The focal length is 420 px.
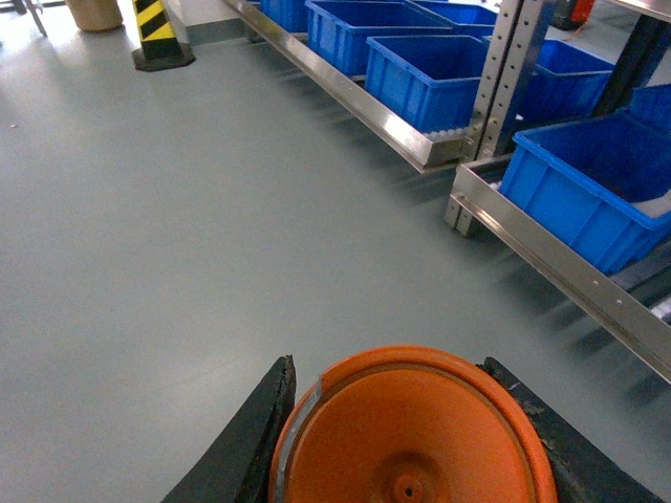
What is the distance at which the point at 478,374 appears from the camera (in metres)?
0.072

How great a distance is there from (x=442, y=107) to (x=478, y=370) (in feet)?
4.319

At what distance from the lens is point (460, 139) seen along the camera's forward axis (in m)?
1.265

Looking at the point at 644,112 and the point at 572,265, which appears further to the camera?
the point at 644,112

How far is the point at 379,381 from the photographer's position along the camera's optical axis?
73 mm

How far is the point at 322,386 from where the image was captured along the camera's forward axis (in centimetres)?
7.6

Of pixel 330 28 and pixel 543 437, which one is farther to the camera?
pixel 330 28

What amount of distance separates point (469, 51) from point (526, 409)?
1.805 meters

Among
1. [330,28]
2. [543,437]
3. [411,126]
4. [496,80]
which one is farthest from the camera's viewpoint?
[330,28]

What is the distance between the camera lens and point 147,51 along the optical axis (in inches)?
95.18

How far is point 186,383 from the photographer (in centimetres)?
111.0

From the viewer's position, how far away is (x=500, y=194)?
41.96 inches

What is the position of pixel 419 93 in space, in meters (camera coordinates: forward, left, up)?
(1.240, -0.231, 0.495)

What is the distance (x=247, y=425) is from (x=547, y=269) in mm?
1061

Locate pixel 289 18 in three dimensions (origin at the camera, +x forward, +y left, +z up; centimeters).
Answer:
(181.7, 22.7, 105.6)

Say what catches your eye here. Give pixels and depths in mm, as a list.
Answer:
- small orange cylinder cap (411, 430): 72 mm

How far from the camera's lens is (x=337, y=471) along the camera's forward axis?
0.230 ft

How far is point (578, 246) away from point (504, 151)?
0.449 metres
